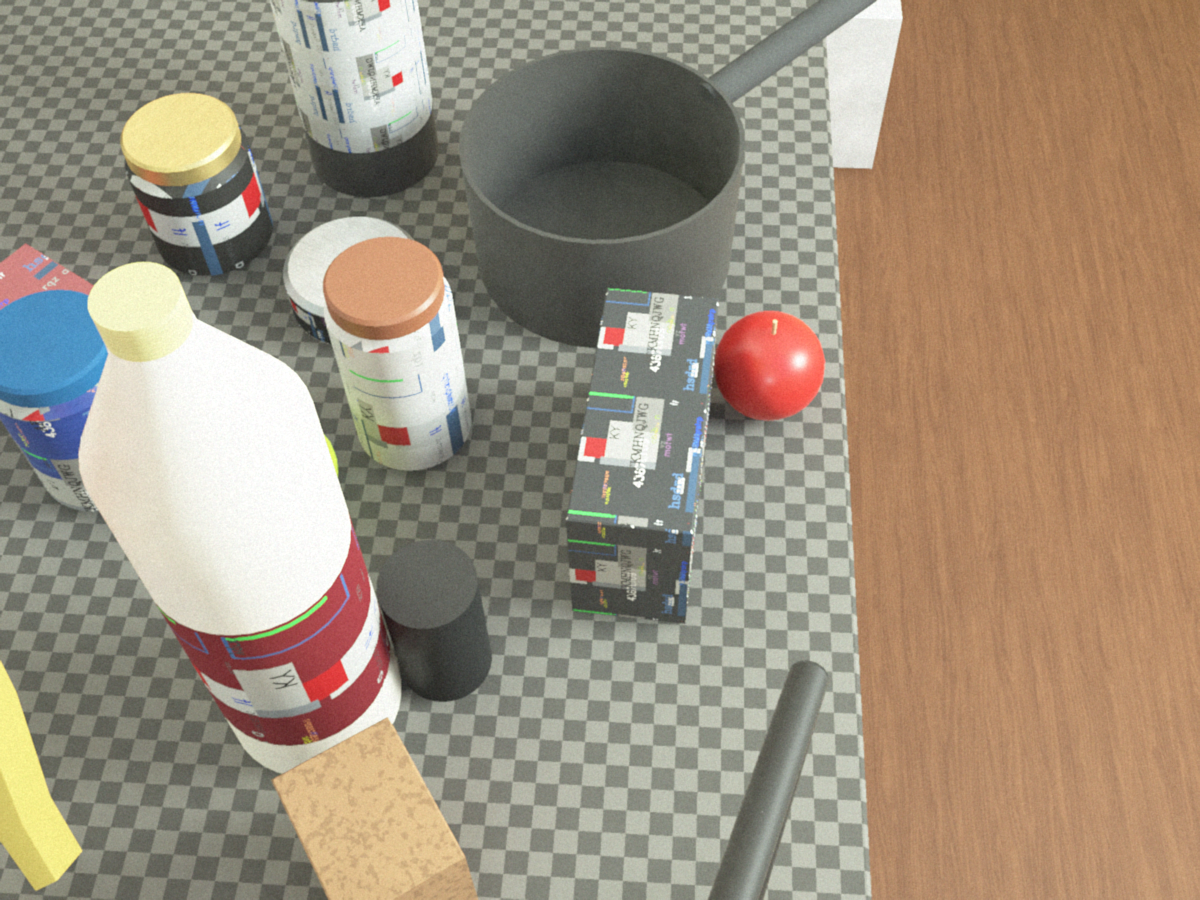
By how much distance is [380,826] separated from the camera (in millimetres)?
553

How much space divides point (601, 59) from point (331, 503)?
16.77 inches

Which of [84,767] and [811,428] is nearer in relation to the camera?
[84,767]

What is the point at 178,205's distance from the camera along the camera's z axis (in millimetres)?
801

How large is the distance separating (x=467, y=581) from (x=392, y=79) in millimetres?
359

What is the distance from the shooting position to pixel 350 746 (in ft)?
1.88

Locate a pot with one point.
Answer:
(614, 174)

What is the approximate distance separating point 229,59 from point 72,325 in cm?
36.9

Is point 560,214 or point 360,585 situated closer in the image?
point 360,585

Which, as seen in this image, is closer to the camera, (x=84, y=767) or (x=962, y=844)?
(x=84, y=767)

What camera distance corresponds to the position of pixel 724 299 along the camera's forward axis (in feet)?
2.76

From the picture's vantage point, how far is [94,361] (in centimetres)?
67.7

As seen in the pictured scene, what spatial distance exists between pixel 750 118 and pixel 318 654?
0.54 metres

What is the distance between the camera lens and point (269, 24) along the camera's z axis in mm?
1006

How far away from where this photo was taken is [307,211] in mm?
892

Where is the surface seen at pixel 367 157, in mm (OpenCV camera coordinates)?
(-152, -191, 869)

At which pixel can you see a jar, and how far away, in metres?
[398,351], 0.676 metres

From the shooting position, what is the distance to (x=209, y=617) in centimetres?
52.6

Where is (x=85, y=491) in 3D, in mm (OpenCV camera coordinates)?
(-284, 23, 734)
